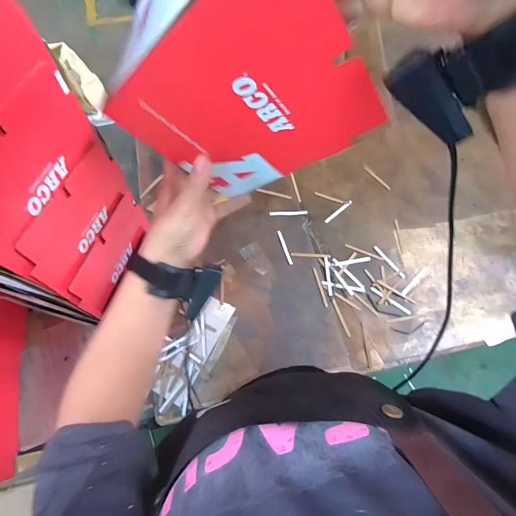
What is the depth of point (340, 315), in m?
0.65
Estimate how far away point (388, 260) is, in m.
0.71
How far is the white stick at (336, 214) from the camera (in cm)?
76.3
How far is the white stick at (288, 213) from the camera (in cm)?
76.6
